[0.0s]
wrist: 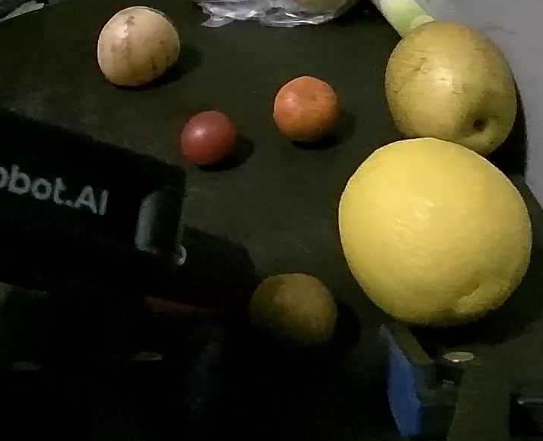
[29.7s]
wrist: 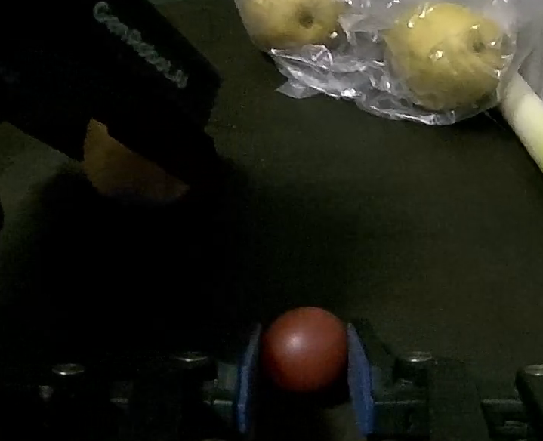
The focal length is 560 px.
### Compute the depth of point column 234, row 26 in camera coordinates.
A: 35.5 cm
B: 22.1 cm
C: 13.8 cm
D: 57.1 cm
A

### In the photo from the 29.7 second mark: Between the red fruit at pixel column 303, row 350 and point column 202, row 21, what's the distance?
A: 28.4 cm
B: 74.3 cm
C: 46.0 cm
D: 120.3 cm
A

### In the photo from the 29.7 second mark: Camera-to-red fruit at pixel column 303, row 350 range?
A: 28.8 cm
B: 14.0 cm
B

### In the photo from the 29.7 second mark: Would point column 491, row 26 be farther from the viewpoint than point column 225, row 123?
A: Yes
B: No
B

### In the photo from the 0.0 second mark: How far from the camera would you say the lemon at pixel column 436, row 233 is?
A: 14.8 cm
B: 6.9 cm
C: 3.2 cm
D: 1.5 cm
A

